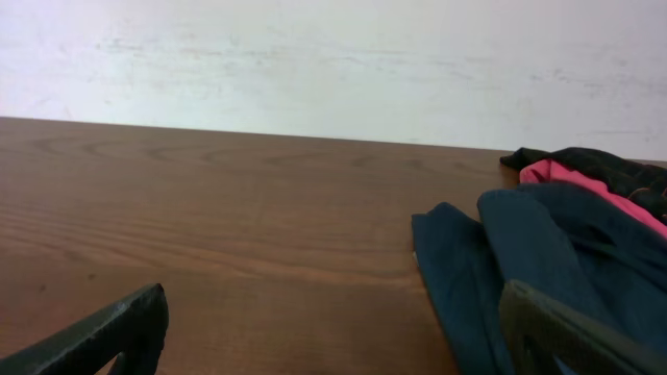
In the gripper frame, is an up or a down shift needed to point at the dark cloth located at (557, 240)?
down
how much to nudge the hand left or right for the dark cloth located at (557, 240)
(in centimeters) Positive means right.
+19.6
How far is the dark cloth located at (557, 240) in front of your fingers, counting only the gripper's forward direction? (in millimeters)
176
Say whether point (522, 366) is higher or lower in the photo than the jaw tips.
lower
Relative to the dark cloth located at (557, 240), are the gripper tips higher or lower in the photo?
lower
